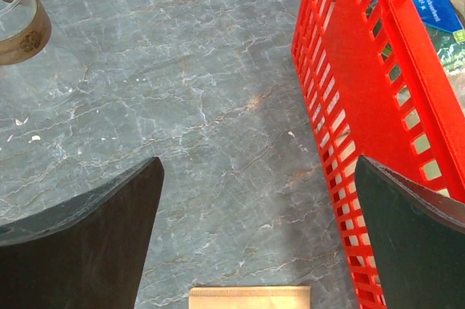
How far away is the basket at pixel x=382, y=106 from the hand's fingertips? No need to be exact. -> 11 cm.
